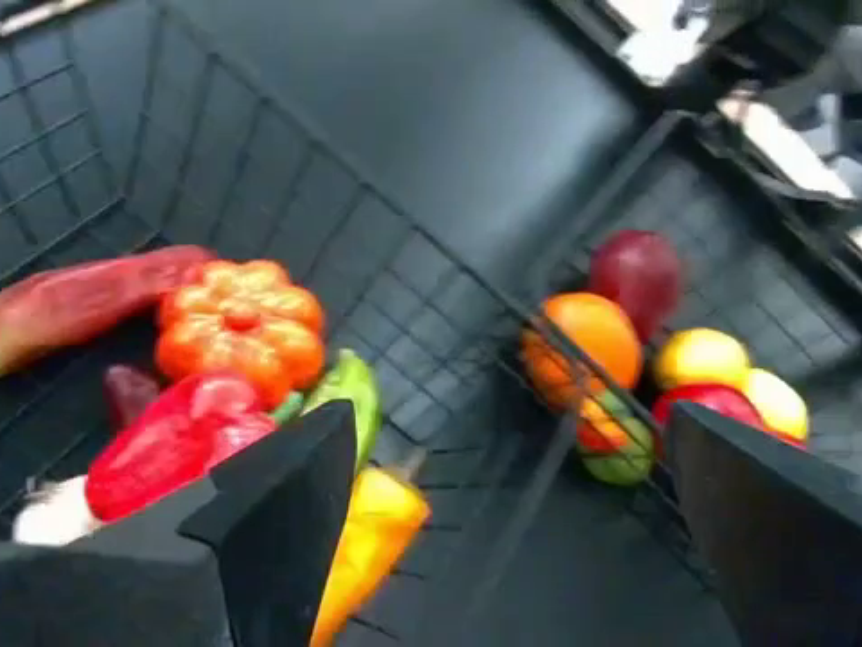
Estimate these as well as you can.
Q1. how far do the fingers have to go forward to get to the yellow lemon at (703,358)
In inches, please. Leave out the unit.
A1. 11.2

Q2. how much to nudge the hand left or right for the yellow lemon at (703,358)
In inches, please. Leave out the unit. Count right as positive.
A2. 6.2

